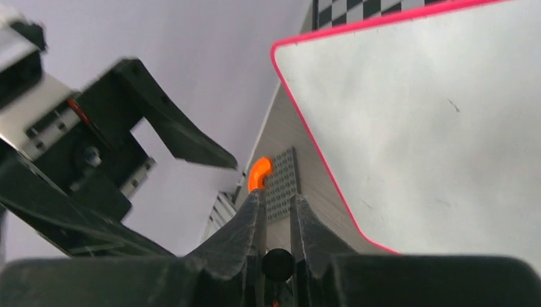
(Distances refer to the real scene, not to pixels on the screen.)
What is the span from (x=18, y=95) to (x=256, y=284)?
9.17 inches

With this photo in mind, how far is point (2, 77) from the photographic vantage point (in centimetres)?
20.7

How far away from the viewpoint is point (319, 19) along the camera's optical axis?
25.33 inches

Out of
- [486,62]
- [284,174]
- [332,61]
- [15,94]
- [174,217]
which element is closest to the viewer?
[486,62]

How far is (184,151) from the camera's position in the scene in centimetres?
30.3

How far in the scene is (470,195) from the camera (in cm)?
26.4

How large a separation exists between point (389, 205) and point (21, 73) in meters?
0.340

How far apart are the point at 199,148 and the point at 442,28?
7.86 inches

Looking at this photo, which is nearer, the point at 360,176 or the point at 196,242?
the point at 360,176

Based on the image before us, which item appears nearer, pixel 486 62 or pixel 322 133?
pixel 486 62

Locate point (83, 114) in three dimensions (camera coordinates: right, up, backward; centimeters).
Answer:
(-13.9, 2.9, -25.7)

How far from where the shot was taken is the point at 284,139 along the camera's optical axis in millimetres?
701

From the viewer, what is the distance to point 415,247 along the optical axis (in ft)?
1.237

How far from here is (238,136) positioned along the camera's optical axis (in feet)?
2.756

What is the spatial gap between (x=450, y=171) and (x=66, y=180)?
0.299 metres

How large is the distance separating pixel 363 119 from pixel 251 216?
218 millimetres

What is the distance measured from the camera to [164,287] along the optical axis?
0.111 feet

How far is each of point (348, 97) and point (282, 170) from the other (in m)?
0.387

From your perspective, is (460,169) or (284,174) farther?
(284,174)

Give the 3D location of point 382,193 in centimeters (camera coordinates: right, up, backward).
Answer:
(12.1, -4.3, -35.7)

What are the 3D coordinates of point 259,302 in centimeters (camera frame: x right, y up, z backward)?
(-0.3, -4.5, -10.2)

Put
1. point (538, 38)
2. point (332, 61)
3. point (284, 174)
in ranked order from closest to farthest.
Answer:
1. point (538, 38)
2. point (332, 61)
3. point (284, 174)

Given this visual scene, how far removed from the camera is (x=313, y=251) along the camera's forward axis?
0.082 metres
